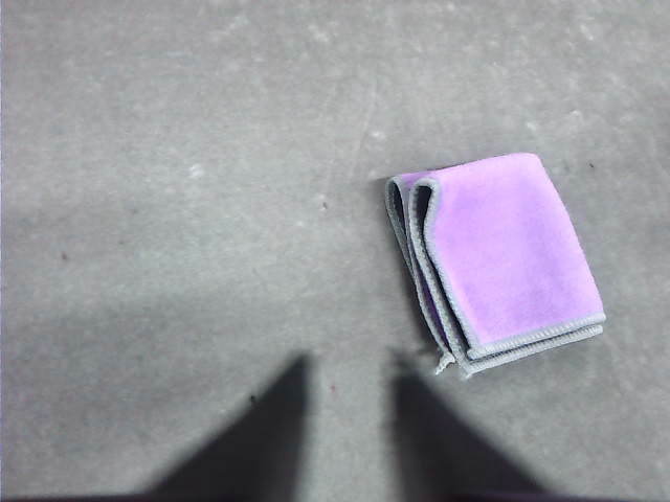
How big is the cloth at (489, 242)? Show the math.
Actual size ≈ 12.6 cm
Edges: (466, 163), (524, 356)
Size in pixels = √((524 - 466)² + (356 - 163)²) = 202 px
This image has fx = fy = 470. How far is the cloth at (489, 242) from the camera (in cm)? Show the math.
Depth = focal length × actual size / size in pixels = 470 × 12.6 / 202 = 29.3 cm
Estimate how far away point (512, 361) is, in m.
0.296
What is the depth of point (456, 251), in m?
0.288
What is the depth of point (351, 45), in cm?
35.8
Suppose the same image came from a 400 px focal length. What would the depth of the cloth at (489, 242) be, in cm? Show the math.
Depth = focal length × actual size / size in pixels = 400 × 12.6 / 202 = 25.0 cm
